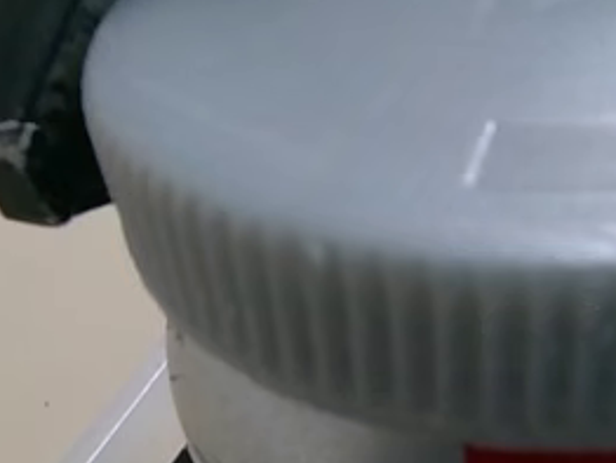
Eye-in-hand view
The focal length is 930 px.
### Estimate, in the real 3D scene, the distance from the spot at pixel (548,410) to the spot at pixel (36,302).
28.3 cm

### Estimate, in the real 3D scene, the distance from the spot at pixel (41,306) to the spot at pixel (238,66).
26.6 cm

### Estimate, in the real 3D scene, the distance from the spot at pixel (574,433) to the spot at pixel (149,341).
25.8 cm

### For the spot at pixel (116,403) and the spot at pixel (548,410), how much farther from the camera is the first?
22.1 cm

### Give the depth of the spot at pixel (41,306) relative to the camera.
31.3 cm

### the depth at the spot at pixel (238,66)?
6.2 cm

